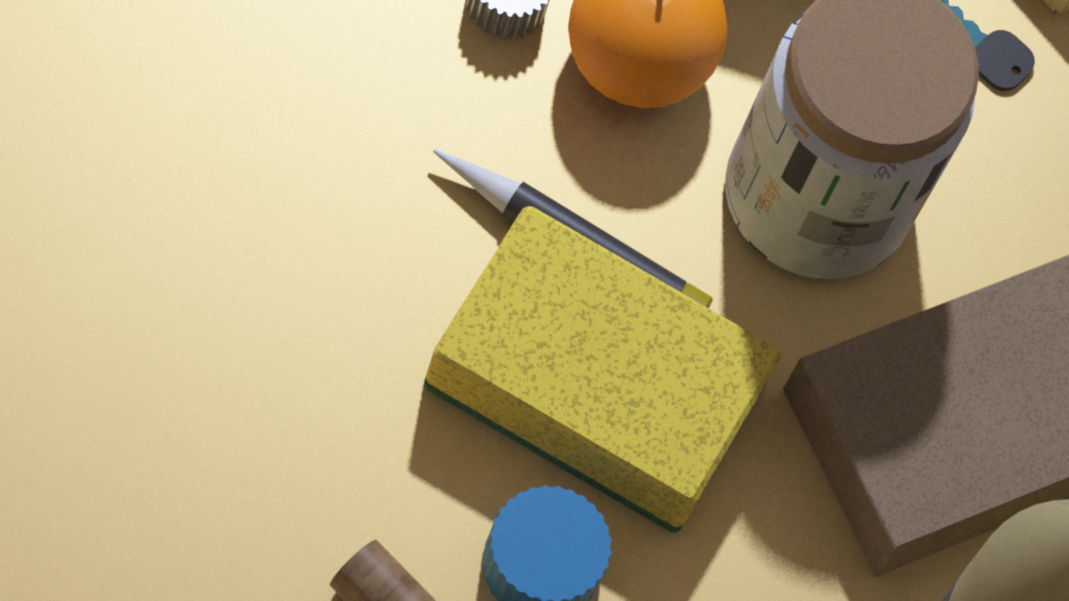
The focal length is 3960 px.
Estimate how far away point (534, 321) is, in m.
1.51
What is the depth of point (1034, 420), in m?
1.52
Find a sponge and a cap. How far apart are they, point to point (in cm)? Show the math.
Sponge: at (600, 368), depth ≈ 150.5 cm
Cap: at (547, 547), depth ≈ 148.7 cm
Gap in the image plane ≈ 7.0 cm
Depth gap = 150.5 - 148.7 = 1.8 cm
Straight-line distance = √(gap in the image plane² + depth gap²) = √(7.0² + 1.8²) = 7.2 cm
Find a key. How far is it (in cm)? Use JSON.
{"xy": [998, 54], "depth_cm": 161.8}
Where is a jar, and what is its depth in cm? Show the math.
Position in the image: (851, 133)
Edges: (760, 88), (943, 171)
Span in pixels = √((943 - 760)² + (171 - 88)²) = 201 px
Real span ≈ 7.6 cm
Depth = focal length × real span / span in pixels = 3960 × 7.6 / 201 = 149.7 cm
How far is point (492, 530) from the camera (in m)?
1.49
